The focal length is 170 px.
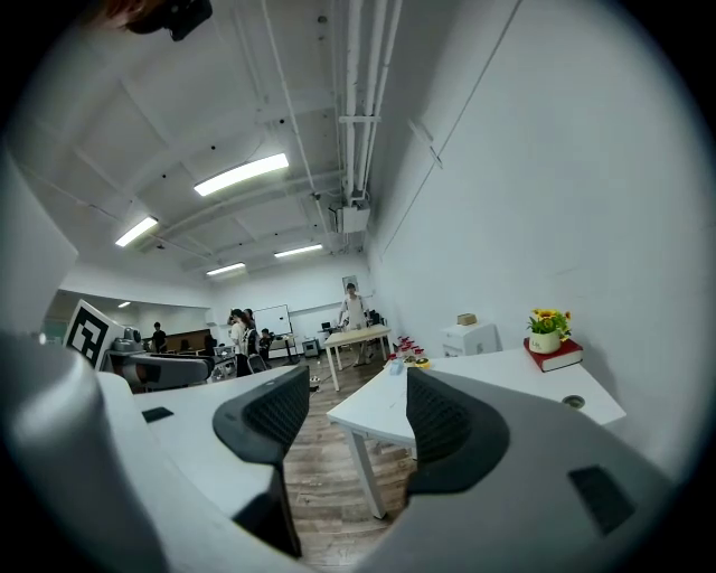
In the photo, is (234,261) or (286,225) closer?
(286,225)

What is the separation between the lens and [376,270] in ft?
15.037

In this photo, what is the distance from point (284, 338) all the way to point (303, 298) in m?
1.408

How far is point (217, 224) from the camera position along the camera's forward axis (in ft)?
10.385

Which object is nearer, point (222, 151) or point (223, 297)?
point (222, 151)

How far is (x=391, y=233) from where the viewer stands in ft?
9.263

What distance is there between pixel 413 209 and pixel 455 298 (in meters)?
1.113

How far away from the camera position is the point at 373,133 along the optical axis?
141.6cm

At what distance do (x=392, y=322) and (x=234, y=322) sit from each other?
334.8 cm

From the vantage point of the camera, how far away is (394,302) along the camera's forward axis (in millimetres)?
3504

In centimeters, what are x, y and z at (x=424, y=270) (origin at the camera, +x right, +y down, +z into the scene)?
(81.6, -16.7, 192.0)

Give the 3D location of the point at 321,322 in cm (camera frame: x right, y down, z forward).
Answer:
(-108.7, 123.9, 533.8)

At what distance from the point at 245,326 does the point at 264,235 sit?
8.873 feet

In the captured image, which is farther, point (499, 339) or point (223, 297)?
point (223, 297)

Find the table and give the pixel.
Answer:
(492, 379)

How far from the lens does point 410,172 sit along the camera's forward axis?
165.8 cm

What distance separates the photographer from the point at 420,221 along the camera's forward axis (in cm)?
175.8

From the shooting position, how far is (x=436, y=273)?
165.3 cm
